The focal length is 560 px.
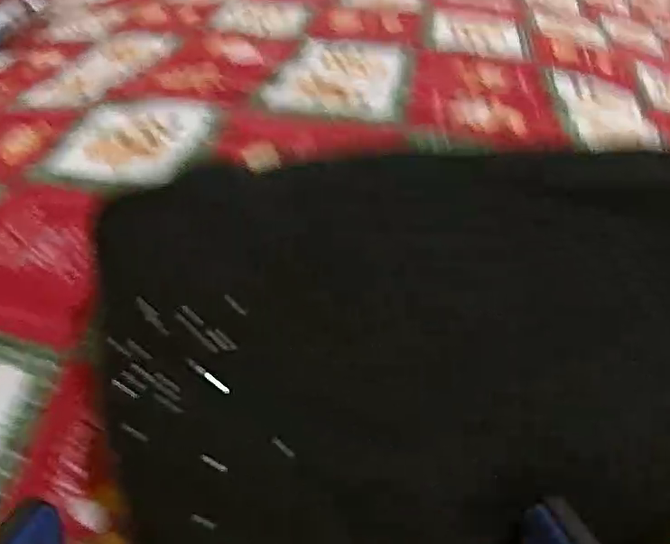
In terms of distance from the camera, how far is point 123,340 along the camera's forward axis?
13.8cm

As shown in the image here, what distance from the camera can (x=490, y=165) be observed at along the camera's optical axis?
197mm

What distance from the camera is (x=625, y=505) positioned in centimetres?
10.8

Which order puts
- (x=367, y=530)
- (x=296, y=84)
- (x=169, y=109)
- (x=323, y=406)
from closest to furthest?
1. (x=367, y=530)
2. (x=323, y=406)
3. (x=169, y=109)
4. (x=296, y=84)

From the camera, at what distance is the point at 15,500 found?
0.134 meters

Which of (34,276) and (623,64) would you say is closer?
(34,276)

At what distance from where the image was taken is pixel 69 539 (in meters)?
0.128

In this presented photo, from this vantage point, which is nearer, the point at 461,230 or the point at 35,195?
the point at 461,230

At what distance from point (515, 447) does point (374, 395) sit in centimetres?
3.5

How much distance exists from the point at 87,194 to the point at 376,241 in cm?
15.7

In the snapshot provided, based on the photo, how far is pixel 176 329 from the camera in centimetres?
14.0

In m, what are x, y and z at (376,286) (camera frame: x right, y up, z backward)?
(0.011, -0.004, -0.152)

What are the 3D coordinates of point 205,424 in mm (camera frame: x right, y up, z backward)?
(-29, -35, -120)

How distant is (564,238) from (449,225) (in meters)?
0.040

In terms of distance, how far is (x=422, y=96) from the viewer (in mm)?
337

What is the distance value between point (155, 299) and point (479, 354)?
88 millimetres

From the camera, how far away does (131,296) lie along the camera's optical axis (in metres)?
0.149

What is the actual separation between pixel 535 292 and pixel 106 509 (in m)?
0.138

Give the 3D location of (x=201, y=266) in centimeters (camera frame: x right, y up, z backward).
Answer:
(-3.8, 0.2, -15.6)

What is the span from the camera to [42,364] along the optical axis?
6.71 inches

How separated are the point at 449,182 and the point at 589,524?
120 millimetres

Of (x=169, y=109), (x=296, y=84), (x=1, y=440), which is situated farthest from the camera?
(x=296, y=84)

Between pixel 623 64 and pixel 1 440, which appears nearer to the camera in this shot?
pixel 1 440
